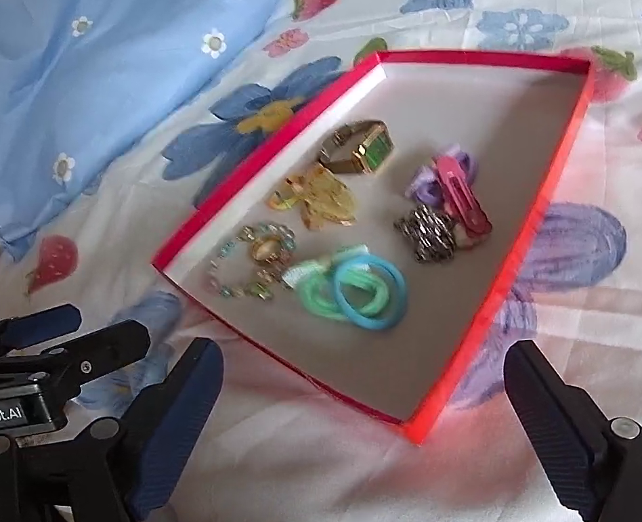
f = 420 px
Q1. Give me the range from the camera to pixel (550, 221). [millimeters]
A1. 204 mm

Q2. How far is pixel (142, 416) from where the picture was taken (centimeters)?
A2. 8.0 cm

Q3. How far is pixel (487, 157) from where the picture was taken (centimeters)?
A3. 25.3 cm

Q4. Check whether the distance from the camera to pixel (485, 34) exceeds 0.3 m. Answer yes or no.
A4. yes

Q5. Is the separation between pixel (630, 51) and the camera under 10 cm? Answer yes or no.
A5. no

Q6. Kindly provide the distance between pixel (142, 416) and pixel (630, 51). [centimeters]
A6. 46.6 cm

